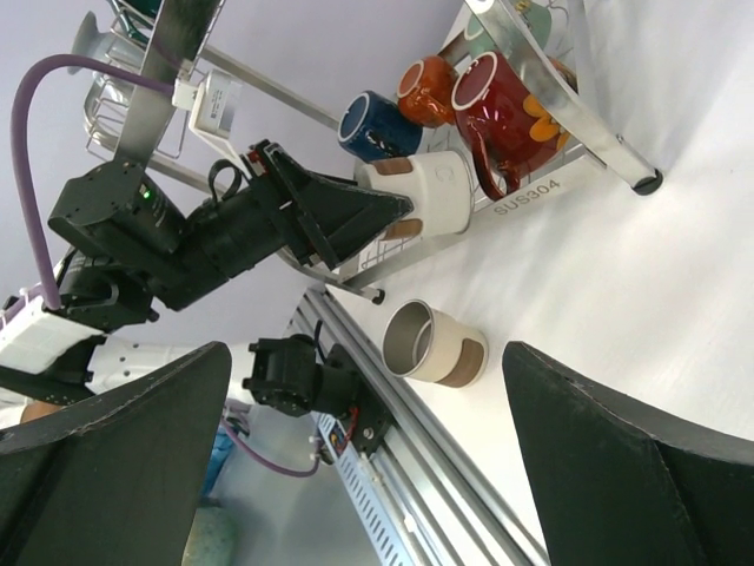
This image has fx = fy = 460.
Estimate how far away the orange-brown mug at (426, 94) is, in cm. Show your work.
Physical span ≈ 7.7 cm
Edge pixels: (424, 125), (429, 57)
Apparent span = sqrt((429 - 424)^2 + (125 - 57)^2) = 68 px
Distance = focal length * physical span / apparent span = 460 * 7.7 / 68 = 52.1 cm
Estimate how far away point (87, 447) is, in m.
0.075
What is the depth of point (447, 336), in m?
0.430
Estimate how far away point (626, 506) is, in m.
0.078
